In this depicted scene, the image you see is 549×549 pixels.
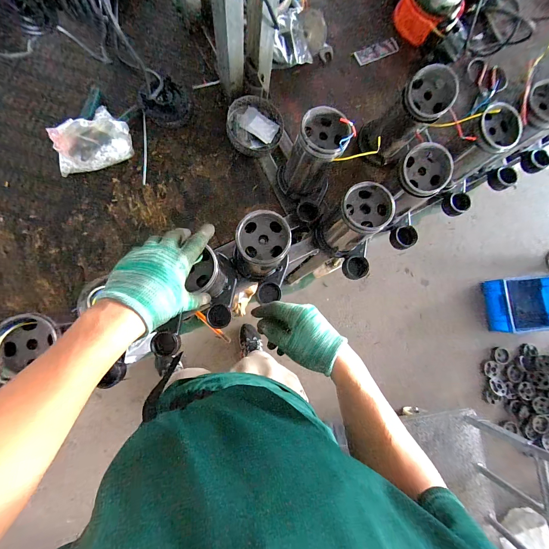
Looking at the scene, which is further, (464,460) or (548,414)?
(548,414)

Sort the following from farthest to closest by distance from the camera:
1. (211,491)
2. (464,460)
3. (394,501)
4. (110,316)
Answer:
(464,460)
(110,316)
(394,501)
(211,491)

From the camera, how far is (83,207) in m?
0.590

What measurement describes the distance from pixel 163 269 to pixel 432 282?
1.500m

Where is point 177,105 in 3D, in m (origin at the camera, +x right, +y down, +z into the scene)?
(-0.228, -0.397, 0.621)

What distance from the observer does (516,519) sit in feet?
4.498

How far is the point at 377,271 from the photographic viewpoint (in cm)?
141.5

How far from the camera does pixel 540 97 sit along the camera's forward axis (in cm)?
53.0

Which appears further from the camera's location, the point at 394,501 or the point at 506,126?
the point at 506,126

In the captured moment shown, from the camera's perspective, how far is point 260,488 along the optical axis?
0.216 metres

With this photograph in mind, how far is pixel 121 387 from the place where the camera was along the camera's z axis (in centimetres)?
131.3

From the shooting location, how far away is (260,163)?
2.086 feet

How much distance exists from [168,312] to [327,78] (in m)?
0.732

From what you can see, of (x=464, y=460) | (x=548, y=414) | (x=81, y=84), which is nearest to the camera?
(x=81, y=84)

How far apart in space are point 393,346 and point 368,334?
0.555 ft

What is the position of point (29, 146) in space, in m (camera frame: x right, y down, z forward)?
(-0.552, -0.288, 0.597)

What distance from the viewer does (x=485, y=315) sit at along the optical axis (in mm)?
1467

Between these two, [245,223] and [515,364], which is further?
[515,364]

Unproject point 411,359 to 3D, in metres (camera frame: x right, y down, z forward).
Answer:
(0.770, 0.476, 1.493)

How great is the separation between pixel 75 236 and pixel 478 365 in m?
1.861

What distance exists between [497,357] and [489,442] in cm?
43.9

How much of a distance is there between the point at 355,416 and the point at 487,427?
125.2 cm

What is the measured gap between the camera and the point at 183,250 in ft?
1.177
